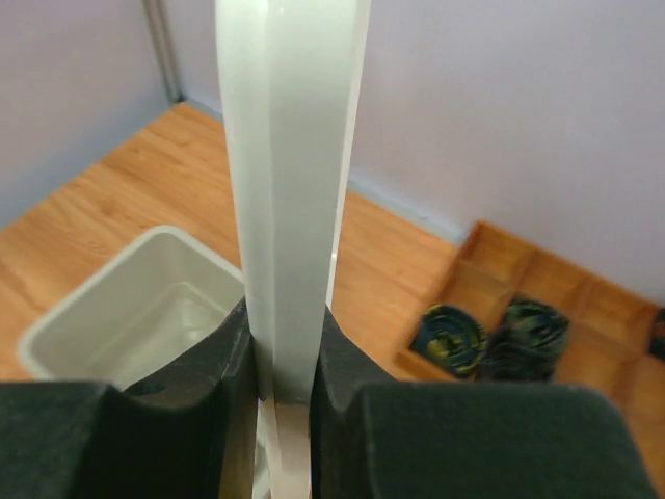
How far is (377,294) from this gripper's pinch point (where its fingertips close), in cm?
52.0

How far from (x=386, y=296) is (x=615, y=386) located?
30.9 centimetres

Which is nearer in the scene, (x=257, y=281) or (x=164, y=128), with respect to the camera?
(x=257, y=281)

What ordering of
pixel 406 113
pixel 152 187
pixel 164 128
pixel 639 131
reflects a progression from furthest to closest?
pixel 164 128 → pixel 152 187 → pixel 406 113 → pixel 639 131

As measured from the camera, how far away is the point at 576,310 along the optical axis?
0.633m

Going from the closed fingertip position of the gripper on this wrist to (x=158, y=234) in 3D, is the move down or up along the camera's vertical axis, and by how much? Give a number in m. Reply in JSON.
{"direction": "up", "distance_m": 0.036}

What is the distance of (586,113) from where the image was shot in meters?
0.514

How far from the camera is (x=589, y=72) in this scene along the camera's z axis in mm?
483

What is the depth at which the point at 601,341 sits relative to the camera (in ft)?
1.997

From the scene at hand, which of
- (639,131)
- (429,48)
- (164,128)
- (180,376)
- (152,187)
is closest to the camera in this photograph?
(180,376)

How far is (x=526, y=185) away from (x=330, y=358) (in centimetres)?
60.0

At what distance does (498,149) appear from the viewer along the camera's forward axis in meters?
0.605

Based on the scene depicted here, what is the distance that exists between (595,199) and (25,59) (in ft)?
2.680

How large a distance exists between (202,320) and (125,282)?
131 mm

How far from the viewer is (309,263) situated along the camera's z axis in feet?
0.251

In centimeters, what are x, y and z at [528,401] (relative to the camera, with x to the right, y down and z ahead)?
(1.5, 1.1, 3.4)

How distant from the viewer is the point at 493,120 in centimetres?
58.1

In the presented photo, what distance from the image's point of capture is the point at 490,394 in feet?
0.113

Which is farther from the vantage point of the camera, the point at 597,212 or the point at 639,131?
the point at 597,212

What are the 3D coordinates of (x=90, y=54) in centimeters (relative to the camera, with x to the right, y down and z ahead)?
(-40.3, -32.5, 71.2)

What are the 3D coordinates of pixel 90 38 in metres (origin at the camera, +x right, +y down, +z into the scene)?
(-0.396, -0.345, 0.700)

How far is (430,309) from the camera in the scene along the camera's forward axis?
0.583m

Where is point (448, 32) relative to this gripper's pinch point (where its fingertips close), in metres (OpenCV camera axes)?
(0.152, -0.275, 0.385)

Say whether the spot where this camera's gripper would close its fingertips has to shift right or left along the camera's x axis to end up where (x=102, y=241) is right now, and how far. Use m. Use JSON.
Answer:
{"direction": "left", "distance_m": 0.346}

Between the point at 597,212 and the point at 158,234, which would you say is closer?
the point at 158,234

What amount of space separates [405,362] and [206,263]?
279 millimetres

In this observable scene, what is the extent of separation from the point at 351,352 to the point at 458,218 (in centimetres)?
66.9
